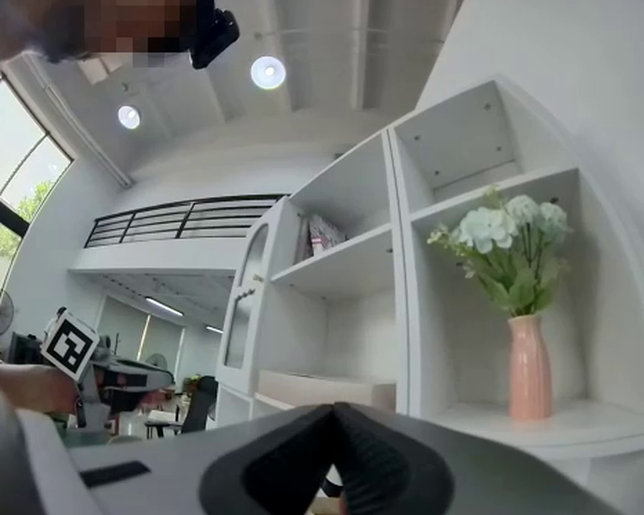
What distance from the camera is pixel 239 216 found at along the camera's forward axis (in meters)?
2.984

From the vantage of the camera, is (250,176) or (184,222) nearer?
(184,222)

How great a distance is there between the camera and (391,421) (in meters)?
0.070

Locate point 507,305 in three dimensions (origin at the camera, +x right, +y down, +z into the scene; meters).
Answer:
(0.237, 0.052, 0.203)

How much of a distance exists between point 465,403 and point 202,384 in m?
2.360

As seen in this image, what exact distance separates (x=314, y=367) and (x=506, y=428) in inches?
21.34

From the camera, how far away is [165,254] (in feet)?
8.672

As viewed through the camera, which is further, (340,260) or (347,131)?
(347,131)

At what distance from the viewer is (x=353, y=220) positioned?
792 mm

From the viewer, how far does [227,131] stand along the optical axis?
404.5 centimetres

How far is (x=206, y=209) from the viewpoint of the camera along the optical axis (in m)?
3.077

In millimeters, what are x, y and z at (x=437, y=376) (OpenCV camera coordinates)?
(164, 163, 236)

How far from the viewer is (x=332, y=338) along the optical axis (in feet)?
2.095

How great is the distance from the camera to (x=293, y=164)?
11.609 ft

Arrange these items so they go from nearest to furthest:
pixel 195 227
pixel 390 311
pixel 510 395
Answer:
1. pixel 510 395
2. pixel 390 311
3. pixel 195 227

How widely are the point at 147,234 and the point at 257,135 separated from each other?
8.789 feet

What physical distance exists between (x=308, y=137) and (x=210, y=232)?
2.437 m

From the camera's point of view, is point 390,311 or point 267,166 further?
point 267,166

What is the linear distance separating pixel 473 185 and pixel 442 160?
11.3 cm

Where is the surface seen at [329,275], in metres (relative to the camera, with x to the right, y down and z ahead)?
(0.019, 0.044, 0.517)

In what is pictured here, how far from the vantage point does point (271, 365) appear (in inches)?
19.57

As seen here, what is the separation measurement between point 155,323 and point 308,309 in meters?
6.691

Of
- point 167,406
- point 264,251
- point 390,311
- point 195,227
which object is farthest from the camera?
point 167,406
